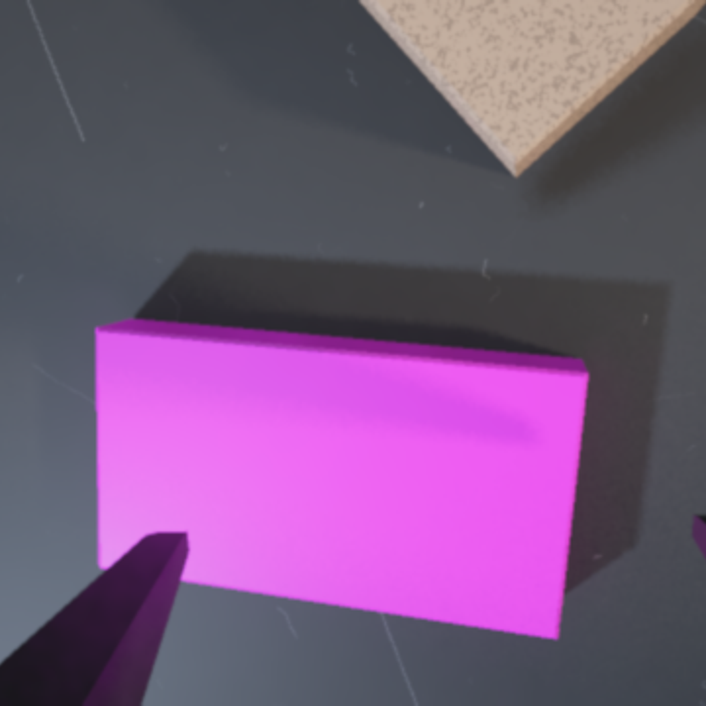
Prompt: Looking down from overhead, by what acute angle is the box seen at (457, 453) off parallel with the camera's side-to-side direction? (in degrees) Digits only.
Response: 3

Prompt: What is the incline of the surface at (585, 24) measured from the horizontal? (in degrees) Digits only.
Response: 0

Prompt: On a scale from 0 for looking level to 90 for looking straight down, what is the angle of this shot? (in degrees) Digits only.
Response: 74

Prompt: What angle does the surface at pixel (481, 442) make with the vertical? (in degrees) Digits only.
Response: 90

